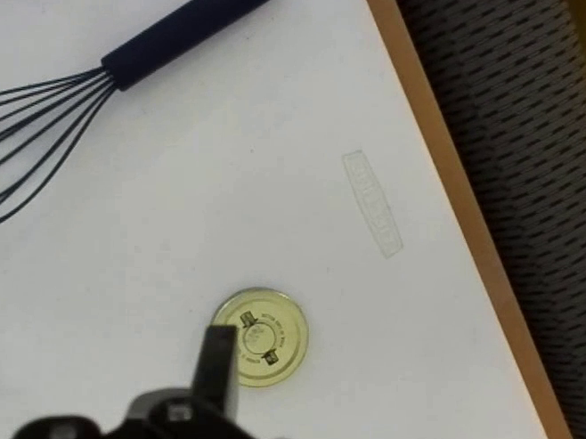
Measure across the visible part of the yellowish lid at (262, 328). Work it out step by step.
Real size ≈ 6.5 cm
Edge pixels: (245, 290), (285, 378)
Apparent size = √((285 − 245)² + (378 − 290)²) = 97 px
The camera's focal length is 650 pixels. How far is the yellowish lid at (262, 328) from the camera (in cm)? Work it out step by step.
Distance from the camera = focal length × real size ÷ apparent size = 650 × 6.5 ÷ 97 = 43.6 cm
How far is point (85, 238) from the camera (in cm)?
40.2
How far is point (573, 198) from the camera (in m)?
0.56
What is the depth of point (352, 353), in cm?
45.6
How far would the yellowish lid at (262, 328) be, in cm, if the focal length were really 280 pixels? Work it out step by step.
Distance from the camera = focal length × real size ÷ apparent size = 280 × 6.5 ÷ 97 = 18.8 cm
